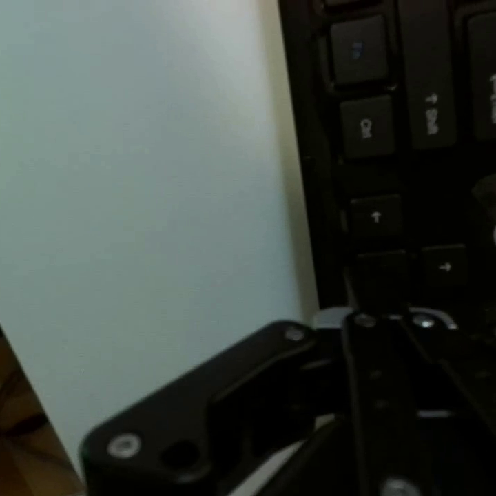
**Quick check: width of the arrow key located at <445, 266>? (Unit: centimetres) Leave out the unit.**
1.4

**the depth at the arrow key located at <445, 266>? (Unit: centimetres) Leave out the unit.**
16.8

